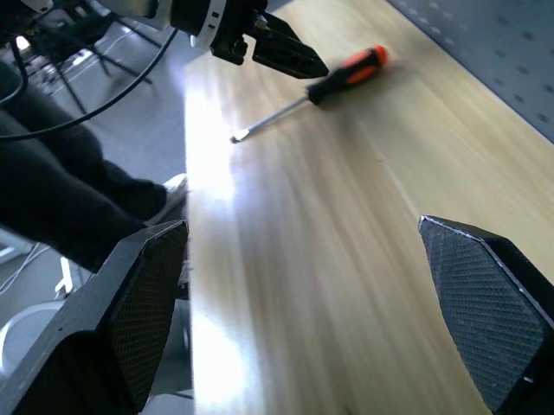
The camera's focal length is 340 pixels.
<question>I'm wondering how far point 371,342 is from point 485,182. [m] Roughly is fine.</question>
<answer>0.13 meters</answer>
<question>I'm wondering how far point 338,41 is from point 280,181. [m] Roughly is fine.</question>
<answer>0.20 meters</answer>
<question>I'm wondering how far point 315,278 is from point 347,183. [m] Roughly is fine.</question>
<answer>0.08 meters</answer>
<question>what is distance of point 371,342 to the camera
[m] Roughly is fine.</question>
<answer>0.20 meters</answer>
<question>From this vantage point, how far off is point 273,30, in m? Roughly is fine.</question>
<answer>0.30 meters</answer>
